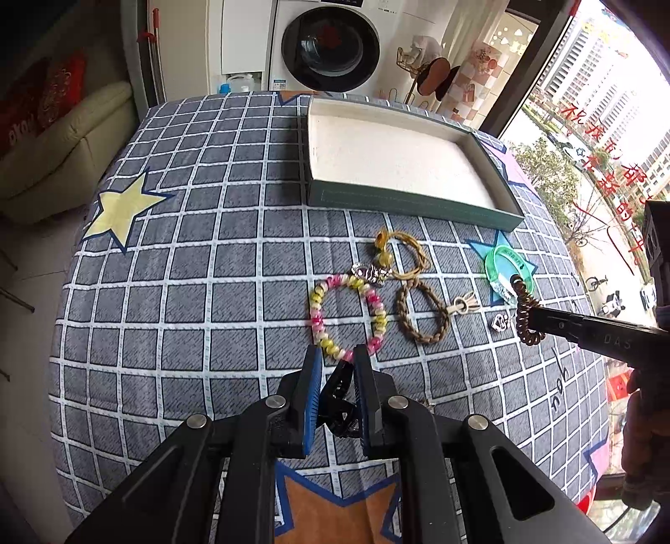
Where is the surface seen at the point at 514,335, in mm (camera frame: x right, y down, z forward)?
(195, 55, 234)

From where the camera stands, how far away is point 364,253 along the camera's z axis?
0.24 m

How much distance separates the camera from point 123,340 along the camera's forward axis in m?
0.16

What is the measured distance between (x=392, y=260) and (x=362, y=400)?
17.1cm

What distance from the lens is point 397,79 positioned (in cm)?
104.2

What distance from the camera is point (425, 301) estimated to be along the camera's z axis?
0.23m

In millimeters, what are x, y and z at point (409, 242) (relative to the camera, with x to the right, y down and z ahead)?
(72, -44, 250)

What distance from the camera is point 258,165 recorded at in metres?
0.27

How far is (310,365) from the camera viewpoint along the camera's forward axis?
0.321 ft

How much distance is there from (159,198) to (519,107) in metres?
1.42

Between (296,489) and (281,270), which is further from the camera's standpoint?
(281,270)

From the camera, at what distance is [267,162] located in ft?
0.90

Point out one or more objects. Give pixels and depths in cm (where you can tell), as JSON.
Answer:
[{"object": "open green tray", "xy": [402, 201], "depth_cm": 25.1}, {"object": "window", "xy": [595, 126]}, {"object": "pink-yellow bead bracelet", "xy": [348, 314]}, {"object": "silver charm", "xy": [371, 272], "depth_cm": 22.6}, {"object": "sofa", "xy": [63, 142]}, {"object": "washing machine", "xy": [331, 46]}]

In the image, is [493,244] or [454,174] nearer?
[493,244]

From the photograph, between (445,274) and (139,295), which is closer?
(139,295)

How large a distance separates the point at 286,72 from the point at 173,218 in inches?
51.21

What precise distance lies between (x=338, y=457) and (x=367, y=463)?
2.3cm

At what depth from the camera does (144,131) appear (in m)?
0.27
